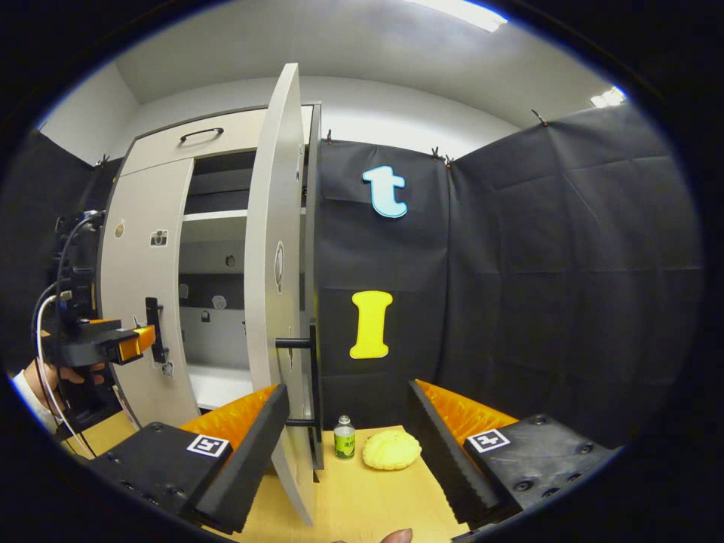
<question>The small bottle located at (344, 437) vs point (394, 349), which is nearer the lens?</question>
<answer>the small bottle located at (344, 437)</answer>
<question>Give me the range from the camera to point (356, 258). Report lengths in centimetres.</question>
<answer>about 77.8 centimetres</answer>
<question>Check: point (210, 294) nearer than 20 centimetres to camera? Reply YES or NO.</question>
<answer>NO</answer>
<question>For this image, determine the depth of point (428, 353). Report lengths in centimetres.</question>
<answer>about 82.4 centimetres</answer>
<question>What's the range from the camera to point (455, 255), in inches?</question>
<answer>about 32.6 inches</answer>
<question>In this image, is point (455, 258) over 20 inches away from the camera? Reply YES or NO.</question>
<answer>YES</answer>
